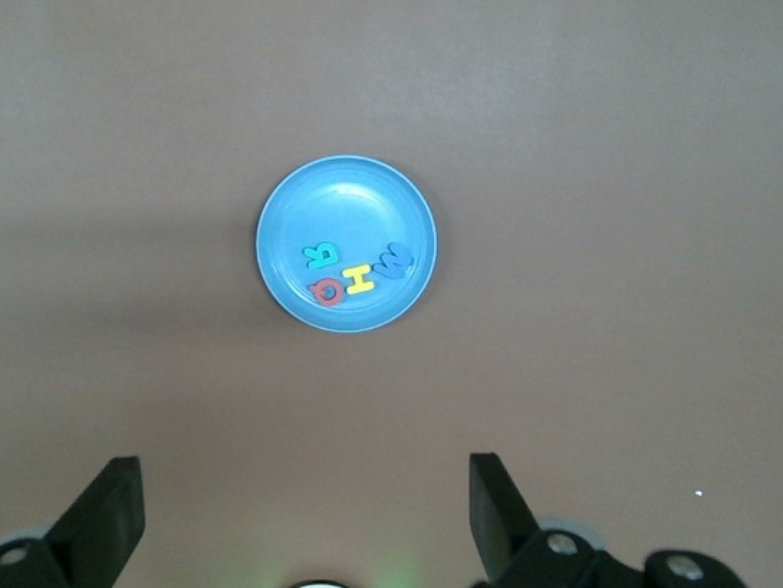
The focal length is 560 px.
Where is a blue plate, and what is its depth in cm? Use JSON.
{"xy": [345, 227], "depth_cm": 62.4}
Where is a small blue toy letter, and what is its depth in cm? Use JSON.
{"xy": [322, 256], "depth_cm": 62.8}
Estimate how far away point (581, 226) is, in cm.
62.8
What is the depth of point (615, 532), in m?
0.70
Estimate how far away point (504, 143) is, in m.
0.61
